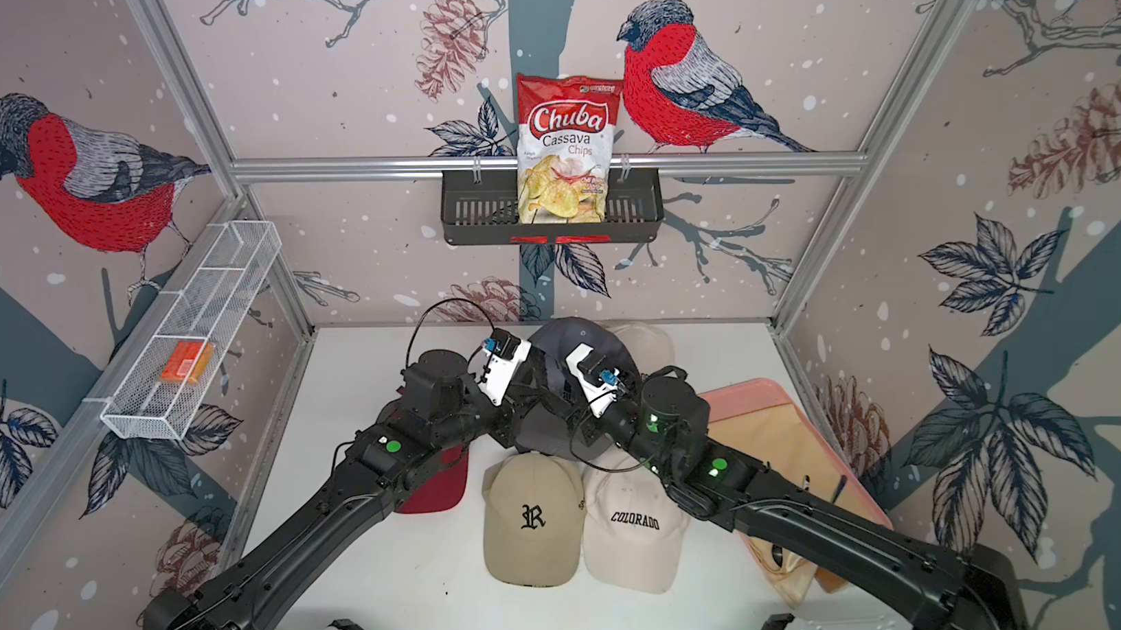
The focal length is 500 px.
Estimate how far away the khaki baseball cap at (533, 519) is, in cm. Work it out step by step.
Edge pixels: (483, 519), (583, 519)
Real span ≈ 17.8 cm
Apparent span = 583 - 483 = 100 px
Distance from the camera = focal length * real span / apparent span = 500 * 17.8 / 100 = 89.0 cm
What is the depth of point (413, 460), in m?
0.528
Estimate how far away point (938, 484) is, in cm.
82.4
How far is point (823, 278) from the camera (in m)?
1.130
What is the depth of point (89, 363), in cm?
66.9
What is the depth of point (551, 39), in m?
0.825
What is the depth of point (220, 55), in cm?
81.7
